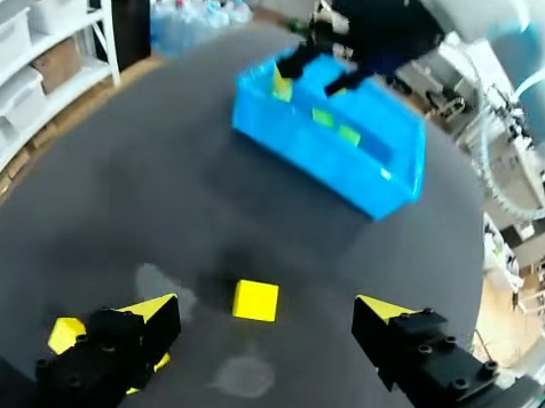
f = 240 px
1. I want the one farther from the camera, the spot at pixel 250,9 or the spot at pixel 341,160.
the spot at pixel 250,9
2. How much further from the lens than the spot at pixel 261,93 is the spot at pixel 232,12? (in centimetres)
roughly 99.8 centimeters
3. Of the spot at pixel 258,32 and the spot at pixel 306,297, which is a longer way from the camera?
the spot at pixel 258,32
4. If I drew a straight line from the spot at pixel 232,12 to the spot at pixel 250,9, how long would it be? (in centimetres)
roughly 19.0 centimeters
